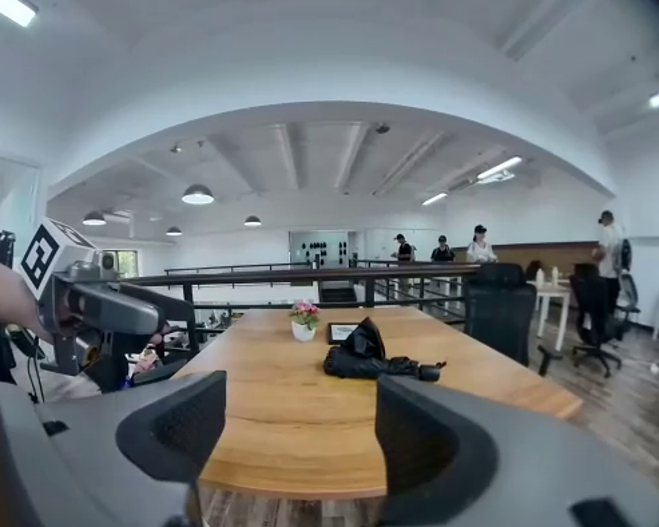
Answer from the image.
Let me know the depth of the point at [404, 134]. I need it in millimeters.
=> It's roughly 3525 mm from the lens.
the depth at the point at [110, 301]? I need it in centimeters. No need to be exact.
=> The depth is 11 cm.
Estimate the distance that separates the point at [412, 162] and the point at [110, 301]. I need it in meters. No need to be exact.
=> Best guess: 5.36 m.
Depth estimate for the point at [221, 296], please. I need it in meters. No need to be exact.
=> About 5.68 m.
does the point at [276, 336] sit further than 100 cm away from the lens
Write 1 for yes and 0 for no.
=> 0
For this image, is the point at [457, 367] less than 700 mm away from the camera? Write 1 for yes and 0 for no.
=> 1
